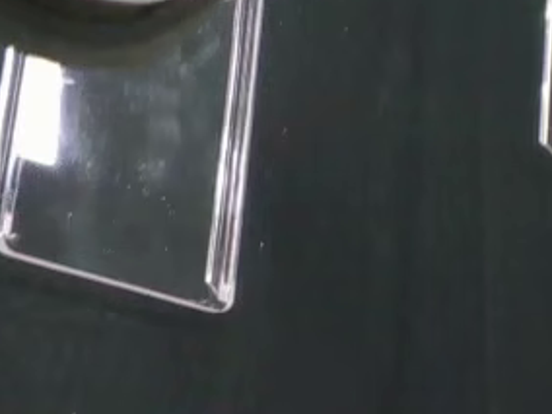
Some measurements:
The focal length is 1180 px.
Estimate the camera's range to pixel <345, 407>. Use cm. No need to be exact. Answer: 45cm, roughly.
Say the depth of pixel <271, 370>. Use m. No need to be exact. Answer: Approximately 0.42m.
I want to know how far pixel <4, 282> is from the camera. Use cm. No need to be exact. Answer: Depth: 34cm.
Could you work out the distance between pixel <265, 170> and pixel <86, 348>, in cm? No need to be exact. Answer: My estimate is 10cm.
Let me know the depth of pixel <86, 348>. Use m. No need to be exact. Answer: 0.36m.
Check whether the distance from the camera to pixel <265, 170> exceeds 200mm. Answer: Yep
